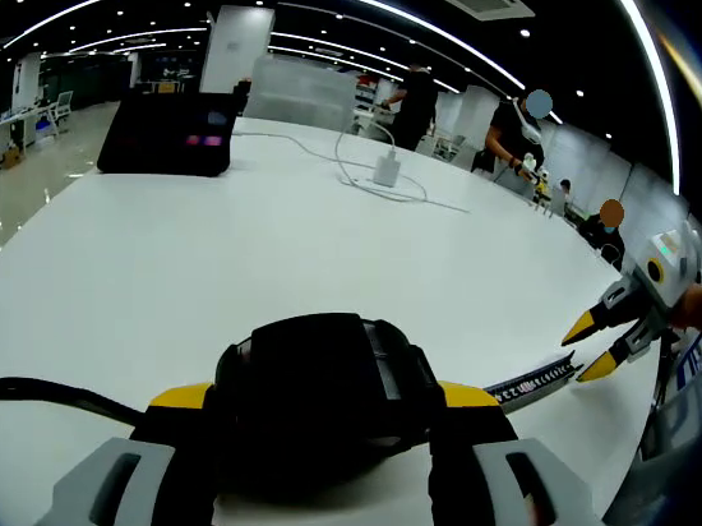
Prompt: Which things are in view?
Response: I can see a white table, a black object in my gripper, a dark strip with white markings, another gripper, a black tablet-like device, a white plug with a cable, chairs and several people.

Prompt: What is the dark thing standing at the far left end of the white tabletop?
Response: A black tablet-like device with a screen

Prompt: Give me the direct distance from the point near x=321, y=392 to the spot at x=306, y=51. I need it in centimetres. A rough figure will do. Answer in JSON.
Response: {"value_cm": 681}

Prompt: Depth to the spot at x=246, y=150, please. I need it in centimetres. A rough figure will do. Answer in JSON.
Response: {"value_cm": 51}

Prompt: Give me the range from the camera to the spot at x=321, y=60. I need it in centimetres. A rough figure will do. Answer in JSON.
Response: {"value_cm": 499}

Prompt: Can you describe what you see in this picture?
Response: My yellow-tipped gripper is holding a bulky black object over a white table in a large office-like room, while another yellow-tipped gripper on the right pinches the end of a dark strip with white markings.

